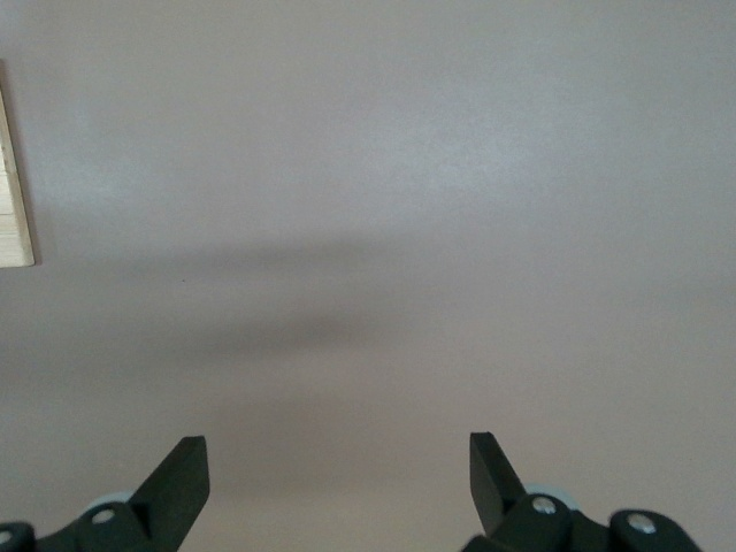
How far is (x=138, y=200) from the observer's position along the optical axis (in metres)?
0.53

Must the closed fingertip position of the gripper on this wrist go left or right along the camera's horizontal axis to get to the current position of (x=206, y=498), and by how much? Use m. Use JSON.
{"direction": "left", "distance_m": 0.045}

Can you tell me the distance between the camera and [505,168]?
1.661ft

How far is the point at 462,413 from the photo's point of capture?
0.56m

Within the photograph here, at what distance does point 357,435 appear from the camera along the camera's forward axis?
0.57m

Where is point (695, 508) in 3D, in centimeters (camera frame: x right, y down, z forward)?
(41.9, 29.9, 57.0)

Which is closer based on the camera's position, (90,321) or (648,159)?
(648,159)

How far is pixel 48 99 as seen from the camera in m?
0.52

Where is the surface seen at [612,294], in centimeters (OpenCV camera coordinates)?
(28.7, 2.0, 52.6)

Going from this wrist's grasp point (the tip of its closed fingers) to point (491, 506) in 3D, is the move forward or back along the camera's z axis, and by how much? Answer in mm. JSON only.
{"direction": "back", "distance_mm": 39}

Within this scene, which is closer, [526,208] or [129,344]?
[526,208]

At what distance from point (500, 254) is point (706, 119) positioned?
0.27 meters

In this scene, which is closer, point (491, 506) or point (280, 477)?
point (491, 506)

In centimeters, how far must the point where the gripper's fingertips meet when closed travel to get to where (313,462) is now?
46.1

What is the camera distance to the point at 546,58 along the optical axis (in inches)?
19.04

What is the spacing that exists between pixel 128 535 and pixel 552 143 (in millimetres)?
522

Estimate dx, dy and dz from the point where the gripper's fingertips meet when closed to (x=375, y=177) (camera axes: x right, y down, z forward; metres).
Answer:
(0.016, -0.175, 0.351)

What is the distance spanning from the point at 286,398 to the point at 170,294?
0.20m

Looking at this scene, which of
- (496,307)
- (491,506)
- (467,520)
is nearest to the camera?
(491,506)

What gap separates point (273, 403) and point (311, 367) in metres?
0.07

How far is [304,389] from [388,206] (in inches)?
9.91

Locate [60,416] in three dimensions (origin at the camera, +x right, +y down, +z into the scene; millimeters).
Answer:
(-413, 185, 586)

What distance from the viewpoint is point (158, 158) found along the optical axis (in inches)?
20.54

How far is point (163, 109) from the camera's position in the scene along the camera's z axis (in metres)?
0.51

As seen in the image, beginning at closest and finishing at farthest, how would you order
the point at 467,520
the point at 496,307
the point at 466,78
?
1. the point at 466,78
2. the point at 496,307
3. the point at 467,520

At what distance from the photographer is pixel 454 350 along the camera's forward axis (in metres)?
0.55

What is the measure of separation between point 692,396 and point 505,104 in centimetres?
42.3
